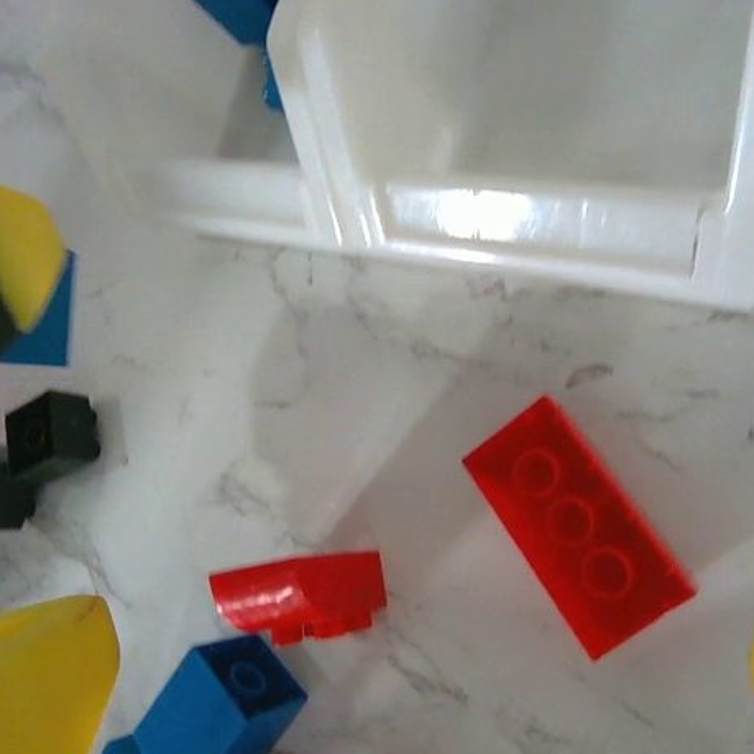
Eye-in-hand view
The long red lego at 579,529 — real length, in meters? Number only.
0.064
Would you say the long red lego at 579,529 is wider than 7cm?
Nope.
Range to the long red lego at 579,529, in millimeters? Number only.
173
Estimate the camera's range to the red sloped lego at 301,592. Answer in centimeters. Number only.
17.8
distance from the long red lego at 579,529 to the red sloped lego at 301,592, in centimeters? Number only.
7.8
